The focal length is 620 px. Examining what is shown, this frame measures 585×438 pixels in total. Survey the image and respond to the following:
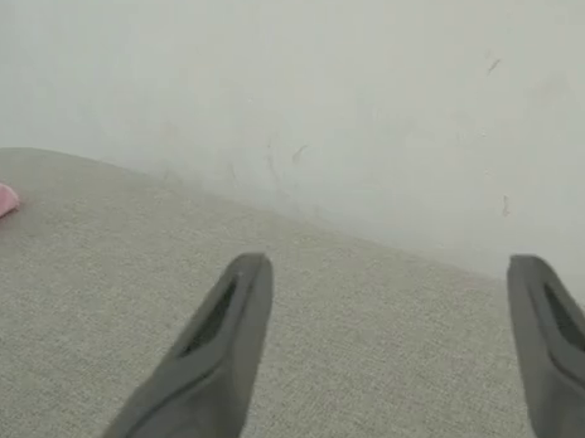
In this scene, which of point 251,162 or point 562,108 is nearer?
point 562,108

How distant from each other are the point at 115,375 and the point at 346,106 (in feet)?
1.196

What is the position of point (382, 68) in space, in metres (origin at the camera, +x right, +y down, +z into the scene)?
(0.084, -0.141, 0.571)

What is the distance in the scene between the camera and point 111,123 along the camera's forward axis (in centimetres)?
83.1

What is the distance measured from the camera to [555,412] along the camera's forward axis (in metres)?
0.078

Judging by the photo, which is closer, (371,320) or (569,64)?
(371,320)

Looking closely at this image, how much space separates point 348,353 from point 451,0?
31.9 cm

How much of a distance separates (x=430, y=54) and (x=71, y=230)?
326mm

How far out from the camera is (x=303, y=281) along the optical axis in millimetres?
424

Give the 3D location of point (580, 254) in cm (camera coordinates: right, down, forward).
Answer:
(26.2, 3.4, 53.6)

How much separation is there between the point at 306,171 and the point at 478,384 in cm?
38.7

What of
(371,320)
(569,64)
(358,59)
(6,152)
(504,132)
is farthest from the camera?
(6,152)

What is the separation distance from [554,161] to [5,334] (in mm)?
423

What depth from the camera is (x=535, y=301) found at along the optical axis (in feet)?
0.289

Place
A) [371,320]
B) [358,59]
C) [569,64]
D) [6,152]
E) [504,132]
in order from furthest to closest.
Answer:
[6,152] > [358,59] > [504,132] > [569,64] > [371,320]

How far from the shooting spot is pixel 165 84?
0.744 metres

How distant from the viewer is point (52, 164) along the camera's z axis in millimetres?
640

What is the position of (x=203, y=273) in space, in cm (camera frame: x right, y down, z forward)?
(-5.8, 3.6, 42.9)

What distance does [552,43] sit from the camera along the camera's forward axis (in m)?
0.470

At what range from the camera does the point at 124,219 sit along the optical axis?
514 mm

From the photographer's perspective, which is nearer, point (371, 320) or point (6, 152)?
point (371, 320)

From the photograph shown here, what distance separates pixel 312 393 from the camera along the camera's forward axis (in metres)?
0.322

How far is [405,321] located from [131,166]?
0.553 metres
